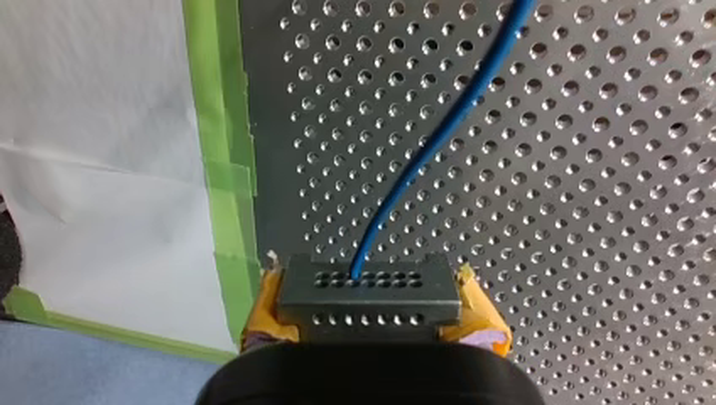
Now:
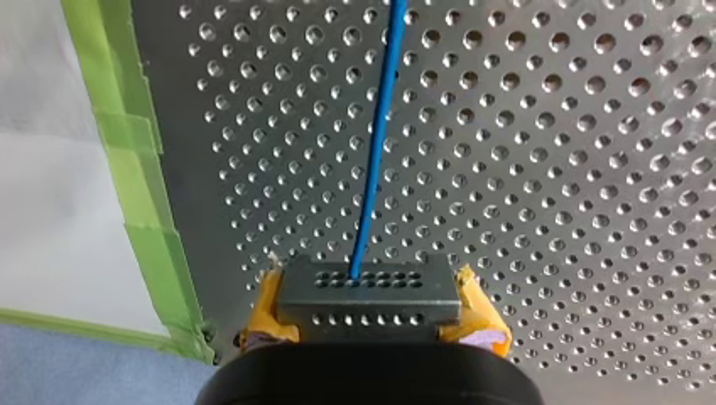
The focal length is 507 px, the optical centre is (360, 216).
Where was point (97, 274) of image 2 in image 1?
[182, 295]
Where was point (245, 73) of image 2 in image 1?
[334, 135]
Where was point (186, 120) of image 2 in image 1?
[280, 170]
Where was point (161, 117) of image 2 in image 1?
[259, 166]
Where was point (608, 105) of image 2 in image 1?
[637, 171]
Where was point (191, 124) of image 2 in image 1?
[284, 173]
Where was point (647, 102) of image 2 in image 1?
[669, 170]
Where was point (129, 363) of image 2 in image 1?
[196, 378]
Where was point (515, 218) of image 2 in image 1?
[556, 261]
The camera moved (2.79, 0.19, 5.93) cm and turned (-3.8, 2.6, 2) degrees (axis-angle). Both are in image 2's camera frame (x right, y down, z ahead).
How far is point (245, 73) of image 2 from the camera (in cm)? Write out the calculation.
Same point in image 1: (334, 135)
Lens distortion: small
Without the rotation = (334, 135) rotated by (3.8, -2.6, -2) degrees = (307, 101)
Disparity in x = 307 - 245 = 62 px
Pixels from centre = 307 - 360 = -53 px
Depth = (focal length × move right - pixels from centre × move ahead) / disparity = (507 × 2.79 - (-53) × 5.93) / 62 = (1414.53 - (-314.29)) / 62 = 1728.82 / 62 = 27.9 cm
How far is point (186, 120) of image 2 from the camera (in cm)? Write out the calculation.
Same point in image 1: (280, 170)
Lens distortion: small
Without the rotation = (280, 170) rotated by (3.8, -2.6, -2) degrees = (253, 139)
Disparity in x = 253 - 186 = 67 px
Pixels from centre = 253 - 360 = -107 px
Depth = (focal length × move right - pixels from centre × move ahead) / disparity = (507 × 2.79 - (-107) × 5.93) / 67 = (1414.53 - (-634.51)) / 67 = 2049.04 / 67 = 30.6 cm
